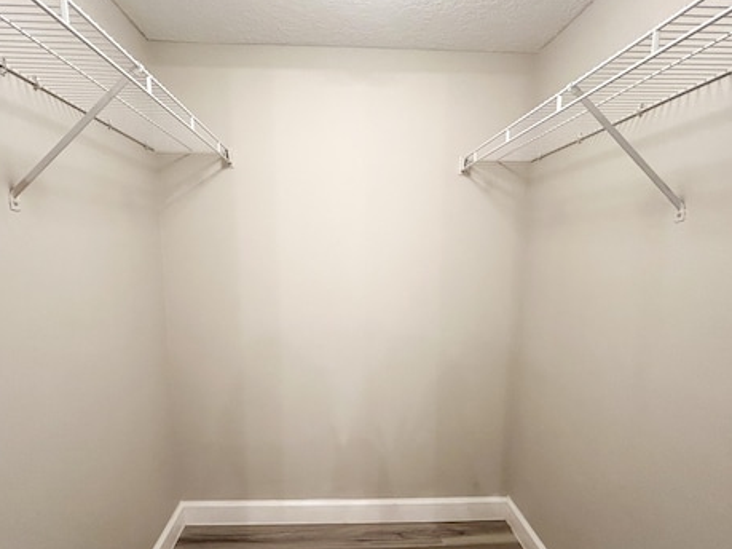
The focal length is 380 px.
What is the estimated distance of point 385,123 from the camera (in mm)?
1816

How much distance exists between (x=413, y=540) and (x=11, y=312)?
6.22ft

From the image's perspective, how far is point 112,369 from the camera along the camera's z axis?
4.26ft

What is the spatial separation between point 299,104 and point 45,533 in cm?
177

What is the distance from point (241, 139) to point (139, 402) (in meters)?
1.22

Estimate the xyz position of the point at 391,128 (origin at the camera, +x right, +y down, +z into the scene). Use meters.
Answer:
(0.11, -0.65, 1.82)

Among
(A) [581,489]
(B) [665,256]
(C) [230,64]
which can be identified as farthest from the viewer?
(C) [230,64]

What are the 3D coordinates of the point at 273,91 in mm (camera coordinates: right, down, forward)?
(-419, -796, 1759)

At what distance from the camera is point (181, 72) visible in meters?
1.72

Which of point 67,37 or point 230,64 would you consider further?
point 230,64

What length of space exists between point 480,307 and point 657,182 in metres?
0.97

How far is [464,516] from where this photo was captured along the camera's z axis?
6.38 feet

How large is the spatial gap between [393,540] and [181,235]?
1810 millimetres

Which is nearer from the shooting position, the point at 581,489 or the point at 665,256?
the point at 665,256

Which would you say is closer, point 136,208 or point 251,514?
point 136,208

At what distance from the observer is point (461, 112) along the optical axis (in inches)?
72.8

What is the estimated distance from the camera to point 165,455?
169 centimetres

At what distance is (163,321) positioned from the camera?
175cm

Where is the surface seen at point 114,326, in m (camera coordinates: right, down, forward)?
(-0.92, 0.20, 1.33)

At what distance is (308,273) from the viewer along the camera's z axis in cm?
182

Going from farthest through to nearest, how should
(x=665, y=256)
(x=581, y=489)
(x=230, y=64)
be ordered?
(x=230, y=64), (x=581, y=489), (x=665, y=256)

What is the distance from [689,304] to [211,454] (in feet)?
6.63

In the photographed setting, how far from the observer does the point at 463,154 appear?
1.86 meters
